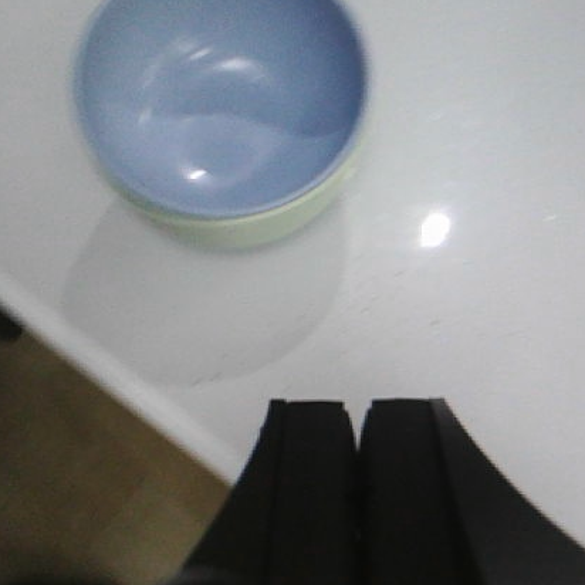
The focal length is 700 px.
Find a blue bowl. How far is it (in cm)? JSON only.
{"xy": [222, 71], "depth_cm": 37.5}
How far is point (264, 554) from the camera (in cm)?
7.9
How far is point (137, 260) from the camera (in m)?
0.363
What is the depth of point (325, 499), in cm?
8.8
